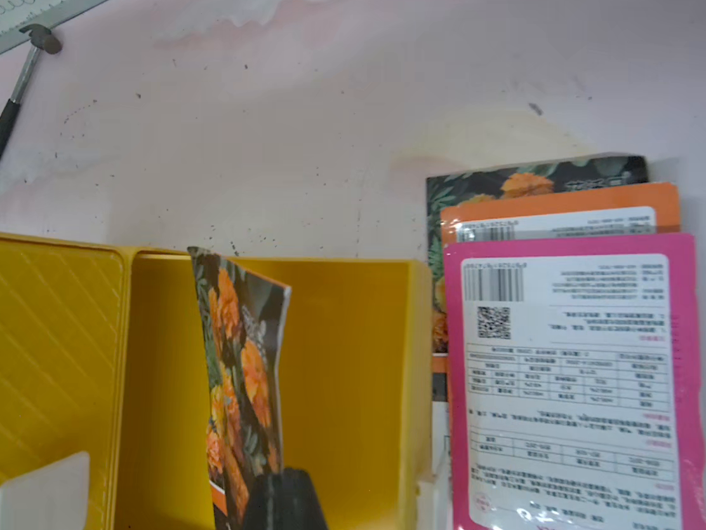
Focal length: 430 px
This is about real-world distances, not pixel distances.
From the spot at pixel (588, 262) to the spot at pixel (444, 389) it is 4.1 in.
How much farther the spot at pixel (9, 152) is than the spot at pixel (152, 58) from the camera: 2.5 in.
Seen from the camera, the spot at pixel (641, 455) lies at a depth of 9.8 in.
A string stretched from the spot at pixel (641, 455) to the spot at pixel (152, 58) would measure 17.7 in.
The estimated depth of the spot at pixel (494, 495) from the camera is 10.6 in.
Of the spot at pixel (588, 262) and the spot at pixel (105, 81), the camera is closer to the spot at pixel (588, 262).
The camera depth at the spot at pixel (444, 389) is 11.1 in.
